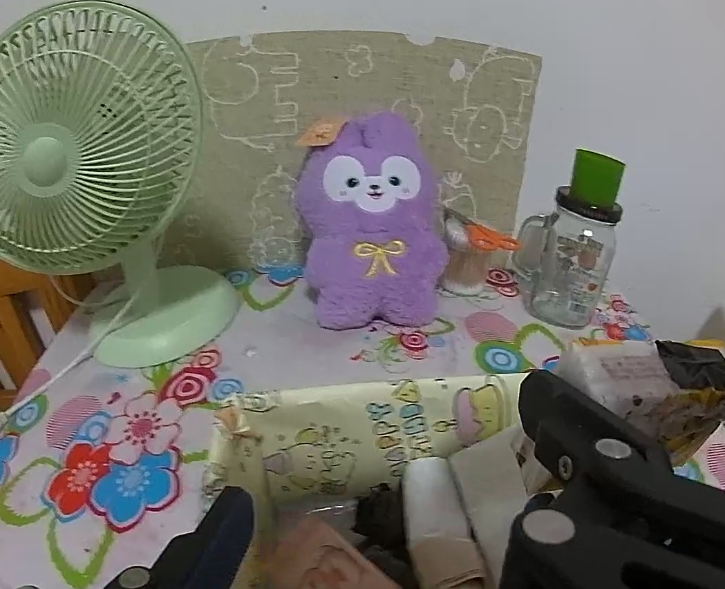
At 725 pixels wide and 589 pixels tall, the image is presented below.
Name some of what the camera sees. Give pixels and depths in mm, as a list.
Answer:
- rolled white cloth [443,541]: 157 mm
- green lid [597,180]: 358 mm
- purple plush toy [374,229]: 386 mm
- yellow fabric storage box [381,430]: 205 mm
- floral tablecloth [104,451]: 273 mm
- green desk fan [70,153]: 222 mm

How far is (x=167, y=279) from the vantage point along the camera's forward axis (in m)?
0.449

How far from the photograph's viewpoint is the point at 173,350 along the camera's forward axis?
1.217 feet

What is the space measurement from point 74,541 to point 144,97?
0.974ft

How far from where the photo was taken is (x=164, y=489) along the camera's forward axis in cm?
24.9

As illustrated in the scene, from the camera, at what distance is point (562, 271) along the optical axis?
0.402 metres

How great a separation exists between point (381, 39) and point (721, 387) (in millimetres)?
444

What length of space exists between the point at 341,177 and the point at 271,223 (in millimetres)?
140

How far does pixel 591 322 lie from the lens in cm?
44.2

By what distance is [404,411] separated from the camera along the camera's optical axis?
7.99 inches

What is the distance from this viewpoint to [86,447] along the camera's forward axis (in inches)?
10.78

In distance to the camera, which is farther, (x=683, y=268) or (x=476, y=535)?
(x=683, y=268)

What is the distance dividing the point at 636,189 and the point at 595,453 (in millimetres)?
568

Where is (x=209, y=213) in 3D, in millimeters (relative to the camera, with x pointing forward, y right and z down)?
(489, -185, -104)

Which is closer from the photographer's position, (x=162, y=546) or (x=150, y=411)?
(x=162, y=546)

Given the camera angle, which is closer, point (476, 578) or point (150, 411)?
point (476, 578)

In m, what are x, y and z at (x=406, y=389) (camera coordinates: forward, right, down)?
(0.200, 0.021, 0.045)

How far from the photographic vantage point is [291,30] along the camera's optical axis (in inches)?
15.40
